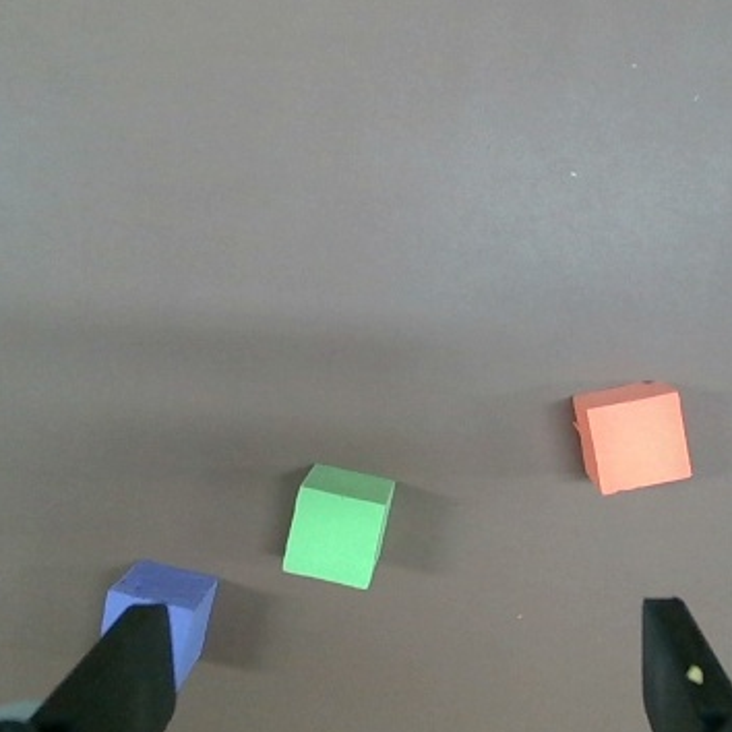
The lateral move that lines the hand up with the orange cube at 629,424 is 12.3 centimeters right.
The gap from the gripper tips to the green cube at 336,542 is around 38.2 centimeters.
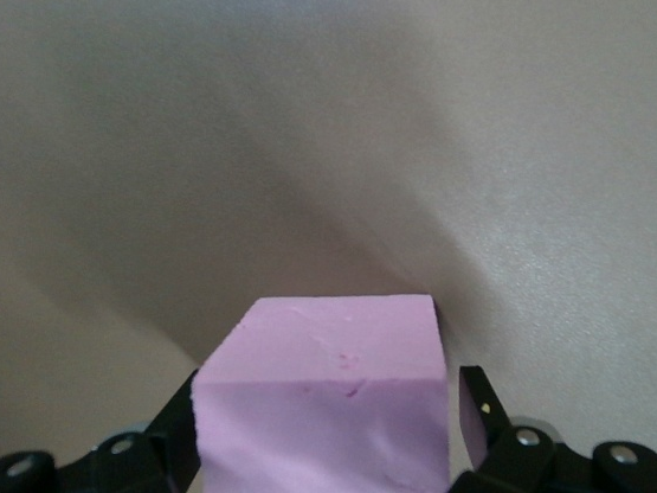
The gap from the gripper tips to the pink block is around 6.2 centimeters.
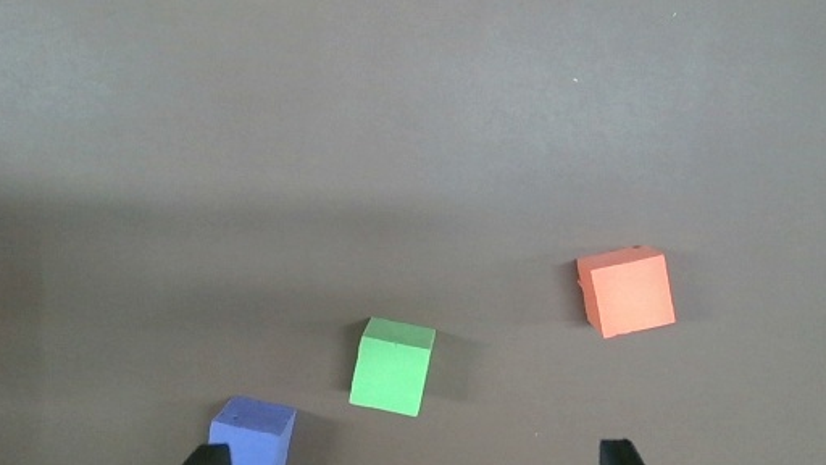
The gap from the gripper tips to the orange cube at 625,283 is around 37.2 centimeters.
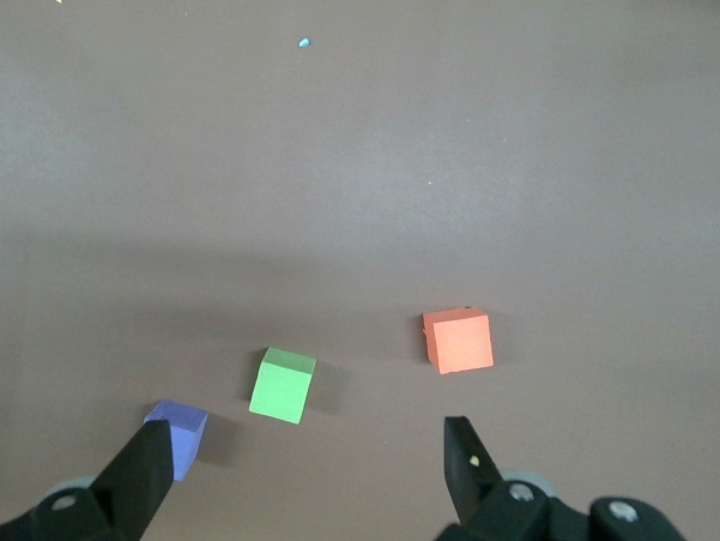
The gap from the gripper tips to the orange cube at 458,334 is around 37.5 centimeters.
